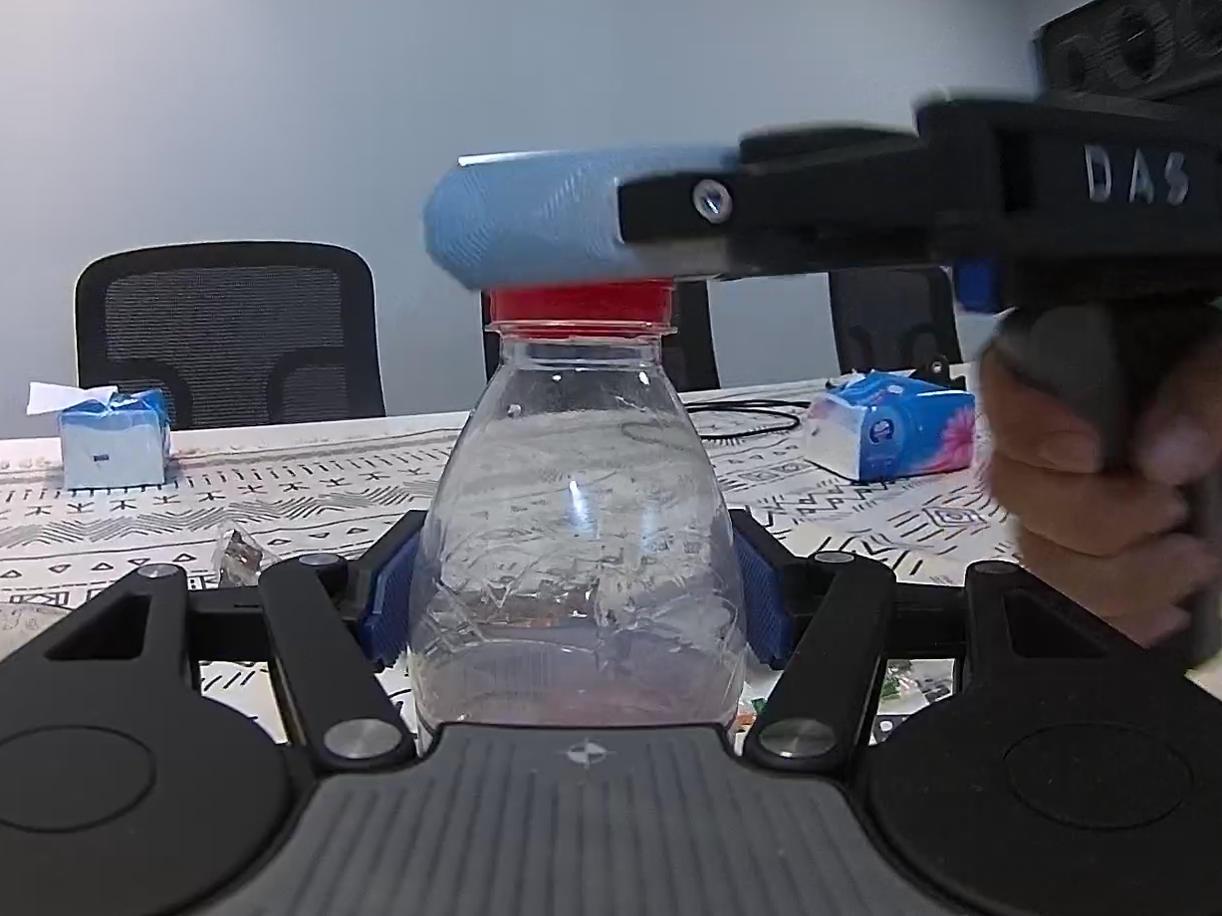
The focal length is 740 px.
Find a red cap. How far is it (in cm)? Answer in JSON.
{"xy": [634, 308], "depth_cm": 11.3}
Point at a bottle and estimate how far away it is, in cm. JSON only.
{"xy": [574, 586], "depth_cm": 10.1}
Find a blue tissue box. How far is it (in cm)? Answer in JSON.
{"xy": [115, 442], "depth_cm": 54.4}
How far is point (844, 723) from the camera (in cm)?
6.3
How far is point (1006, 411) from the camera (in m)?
0.146
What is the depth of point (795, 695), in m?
0.069
